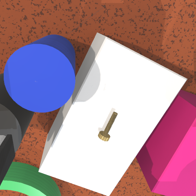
Of the block @ (182, 149) and the cylinder @ (41, 74), the more distant from the viewpoint is the block.
Going straight from the point at (89, 27) to the box @ (93, 108) covers 66 mm.
The bolt @ (105, 133) lies at a distance from the block @ (182, 149) of about 46 mm.
Comparing the box @ (93, 108) and the point at (89, 27), the more distant object is the point at (89, 27).
Seen from the camera, the bolt @ (105, 133) lies at a depth of 122 mm.
The estimated depth of the point at (46, 100) from the camera is 94 mm.
The range from the camera to the point at (190, 72) is 172 mm.
From the look of it, the point at (45, 42) is 91 mm from the camera.
